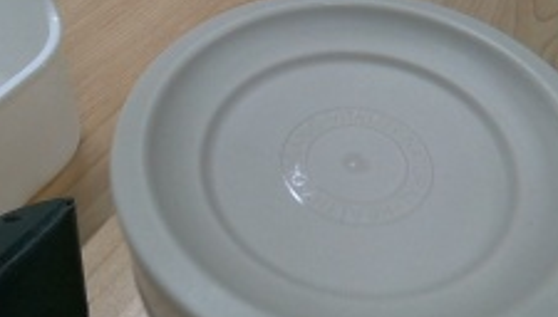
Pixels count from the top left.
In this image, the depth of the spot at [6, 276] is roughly 7 centimetres.
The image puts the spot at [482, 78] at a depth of 10 centimetres.
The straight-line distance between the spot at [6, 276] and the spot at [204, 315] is 3 centimetres.
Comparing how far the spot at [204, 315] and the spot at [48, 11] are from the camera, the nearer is the spot at [204, 315].
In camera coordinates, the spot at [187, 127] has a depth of 9 centimetres.
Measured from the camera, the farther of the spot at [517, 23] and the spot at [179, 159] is the spot at [517, 23].
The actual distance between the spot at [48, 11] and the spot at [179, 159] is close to 10 centimetres.
